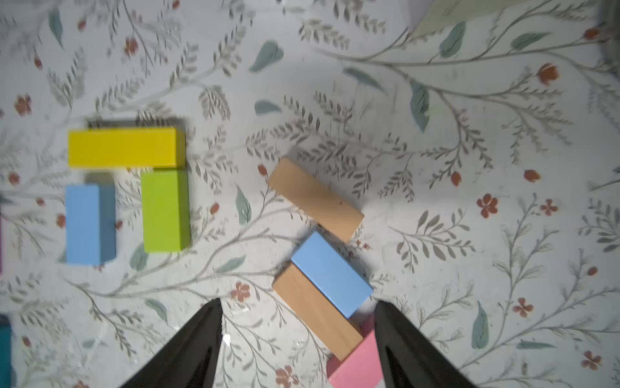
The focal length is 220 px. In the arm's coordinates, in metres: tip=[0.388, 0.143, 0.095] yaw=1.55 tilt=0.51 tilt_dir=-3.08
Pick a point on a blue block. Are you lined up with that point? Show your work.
Blue block: at (319, 262)
Going straight down, the gripper lands at: (306, 265)
Gap right in the image ≈ 0.011 m
Gap up in the image ≈ 0.002 m
Image right, in the arm's axes = (cos(yaw), sin(yaw)) = (cos(1.55), sin(1.55)) = (0.021, 1.000)
Image up, in the arm's axes = (-sin(yaw), cos(yaw)) = (-1.000, 0.021)
Move = gap right × image right + gap up × image up = 0.011 × (0.021, 1.000) + 0.002 × (-1.000, 0.021) = (-0.002, 0.011) m
New position = tip + move = (0.388, 0.143) + (-0.002, 0.011) = (0.386, 0.154) m
Length of the move = √((-0.002)² + 0.011²) = 0.011 m
Lined up (within 0.02 m)? 0.011 < 0.02, so yes
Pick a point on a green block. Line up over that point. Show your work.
Green block: at (164, 183)
Going straight down, the gripper lands at: (306, 265)
Gap right in the image ≈ -0.111 m
Gap up in the image ≈ 0.058 m
Image right, in the arm's axes = (cos(yaw), sin(yaw)) = (cos(1.55), sin(1.55)) = (0.021, 1.000)
Image up, in the arm's axes = (-sin(yaw), cos(yaw)) = (-1.000, 0.021)
Move = gap right × image right + gap up × image up = -0.111 × (0.021, 1.000) + 0.058 × (-1.000, 0.021) = (-0.060, -0.110) m
New position = tip + move = (0.388, 0.143) + (-0.060, -0.110) = (0.328, 0.033) m
Length of the move = √((-0.060)² + (-0.110)²) = 0.125 m
Lined up before moving (within 0.02 m)? 0.125 ≥ 0.02, so no
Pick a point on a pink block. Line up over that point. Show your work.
Pink block: at (358, 372)
Going straight down, the gripper lands at: (306, 265)
Gap right in the image ≈ 0.042 m
Gap up in the image ≈ -0.076 m
Image right, in the arm's axes = (cos(yaw), sin(yaw)) = (cos(1.55), sin(1.55)) = (0.021, 1.000)
Image up, in the arm's axes = (-sin(yaw), cos(yaw)) = (-1.000, 0.021)
Move = gap right × image right + gap up × image up = 0.042 × (0.021, 1.000) + (-0.076) × (-1.000, 0.021) = (0.077, 0.040) m
New position = tip + move = (0.388, 0.143) + (0.077, 0.040) = (0.465, 0.183) m
Length of the move = √(0.077² + 0.040²) = 0.087 m
Lined up before moving (within 0.02 m)? 0.087 ≥ 0.02, so no
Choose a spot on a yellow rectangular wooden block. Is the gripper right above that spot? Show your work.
Yellow rectangular wooden block: at (115, 147)
Going straight down, the gripper lands at: (306, 265)
Gap right in the image ≈ -0.152 m
Gap up in the image ≈ 0.084 m
Image right, in the arm's axes = (cos(yaw), sin(yaw)) = (cos(1.55), sin(1.55)) = (0.021, 1.000)
Image up, in the arm's axes = (-sin(yaw), cos(yaw)) = (-1.000, 0.021)
Move = gap right × image right + gap up × image up = -0.152 × (0.021, 1.000) + 0.084 × (-1.000, 0.021) = (-0.087, -0.150) m
New position = tip + move = (0.388, 0.143) + (-0.087, -0.150) = (0.301, -0.007) m
Length of the move = √((-0.087)² + (-0.150)²) = 0.173 m
Lined up (within 0.02 m)? 0.173 ≥ 0.02, so no
